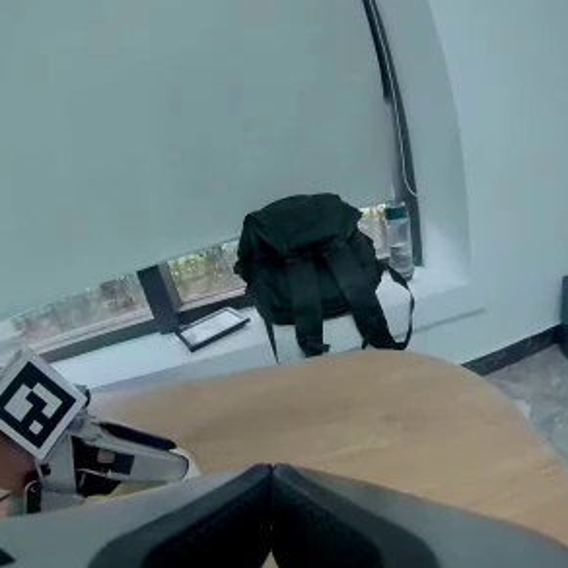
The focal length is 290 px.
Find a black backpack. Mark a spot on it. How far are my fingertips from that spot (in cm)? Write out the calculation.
Where the fingertips would meet: at (260, 465), depth ≈ 10.7 cm
Black backpack: at (306, 263), depth ≈ 73.7 cm
Ahead = object depth - fingertip depth = 73.7 - 10.7 = 63.0 cm
Right of the fingertips ≈ 7.7 cm
Down from the fingertips ≈ -21.4 cm
Total distance = √(ahead² + right² + down²) = √(63.0² + 7.7² + (-21.4)²) = 67.0 cm
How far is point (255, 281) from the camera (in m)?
0.771
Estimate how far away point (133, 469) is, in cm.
25.0
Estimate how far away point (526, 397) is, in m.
0.782
